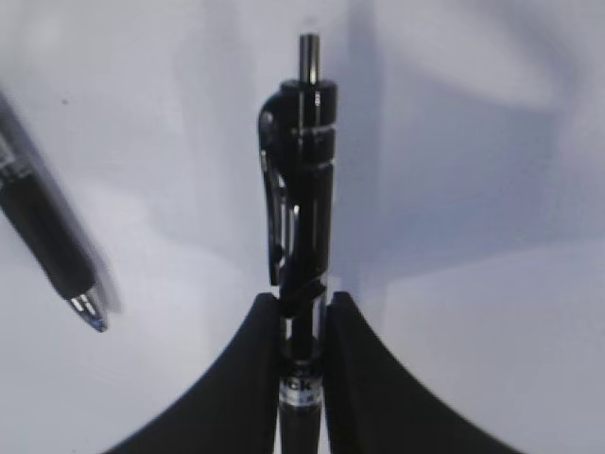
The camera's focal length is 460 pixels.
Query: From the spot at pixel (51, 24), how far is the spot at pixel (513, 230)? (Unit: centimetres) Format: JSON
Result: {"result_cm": 13.6}
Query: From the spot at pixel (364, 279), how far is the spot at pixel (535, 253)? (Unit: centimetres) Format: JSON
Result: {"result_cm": 4.9}
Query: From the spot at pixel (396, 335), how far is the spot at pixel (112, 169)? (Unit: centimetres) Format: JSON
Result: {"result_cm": 10.3}
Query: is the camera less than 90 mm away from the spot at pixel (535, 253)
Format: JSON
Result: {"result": false}
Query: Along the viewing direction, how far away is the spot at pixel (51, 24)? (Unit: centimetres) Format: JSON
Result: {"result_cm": 12.2}
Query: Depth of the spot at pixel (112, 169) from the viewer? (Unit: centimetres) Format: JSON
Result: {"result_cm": 13.9}
